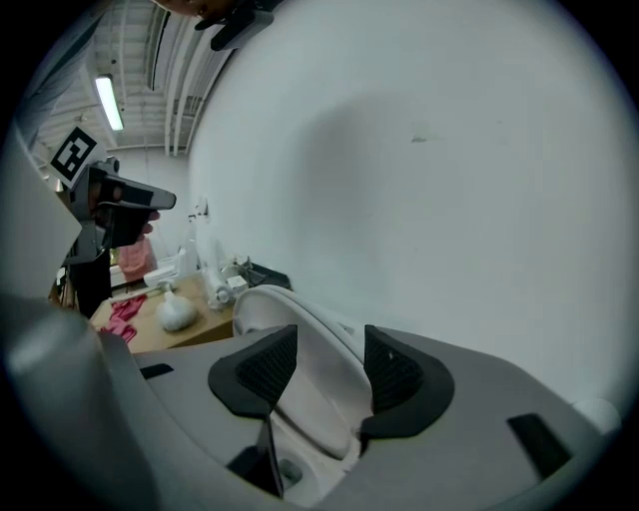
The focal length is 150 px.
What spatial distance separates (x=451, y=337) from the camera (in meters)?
0.21

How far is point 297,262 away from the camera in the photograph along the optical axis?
47.4 cm

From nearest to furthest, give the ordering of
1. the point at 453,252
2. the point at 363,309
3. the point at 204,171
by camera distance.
the point at 453,252 < the point at 363,309 < the point at 204,171

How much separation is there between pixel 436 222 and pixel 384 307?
0.651 ft

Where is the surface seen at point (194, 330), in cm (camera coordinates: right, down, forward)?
(-34.4, 20.9, 30.7)

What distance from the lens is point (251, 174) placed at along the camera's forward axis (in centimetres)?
57.2

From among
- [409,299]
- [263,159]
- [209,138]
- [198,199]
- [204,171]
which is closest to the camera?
[409,299]

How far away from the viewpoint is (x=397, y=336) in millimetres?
83

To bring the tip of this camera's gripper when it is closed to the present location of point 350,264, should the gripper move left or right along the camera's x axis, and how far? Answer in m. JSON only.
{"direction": "right", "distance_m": 0.074}

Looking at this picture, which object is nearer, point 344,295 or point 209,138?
point 344,295

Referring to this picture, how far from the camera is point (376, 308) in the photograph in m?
0.31

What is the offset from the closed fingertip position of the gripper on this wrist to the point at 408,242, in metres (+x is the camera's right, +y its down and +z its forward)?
(0.163, -0.074, 0.142)

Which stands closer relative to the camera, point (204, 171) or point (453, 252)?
point (453, 252)

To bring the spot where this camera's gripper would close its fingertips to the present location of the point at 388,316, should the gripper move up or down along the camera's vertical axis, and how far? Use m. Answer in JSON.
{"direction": "down", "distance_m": 0.084}

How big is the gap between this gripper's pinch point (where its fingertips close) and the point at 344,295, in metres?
0.28

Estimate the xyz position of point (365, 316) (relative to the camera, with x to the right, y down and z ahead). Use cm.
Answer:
(10.4, 15.0, 33.4)

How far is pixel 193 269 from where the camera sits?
924 millimetres

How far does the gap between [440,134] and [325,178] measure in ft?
0.83

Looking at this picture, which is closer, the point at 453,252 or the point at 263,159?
the point at 453,252

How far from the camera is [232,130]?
0.67 meters

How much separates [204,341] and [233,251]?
2.149 feet

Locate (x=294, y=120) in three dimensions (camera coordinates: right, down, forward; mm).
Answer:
(-83, -399, 359)

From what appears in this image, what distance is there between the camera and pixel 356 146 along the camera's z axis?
27.0 cm

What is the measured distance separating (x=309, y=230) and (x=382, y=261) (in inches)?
8.43

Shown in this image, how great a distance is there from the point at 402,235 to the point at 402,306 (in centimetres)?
14.4

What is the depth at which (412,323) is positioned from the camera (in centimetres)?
26.3

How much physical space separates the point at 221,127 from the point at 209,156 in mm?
358
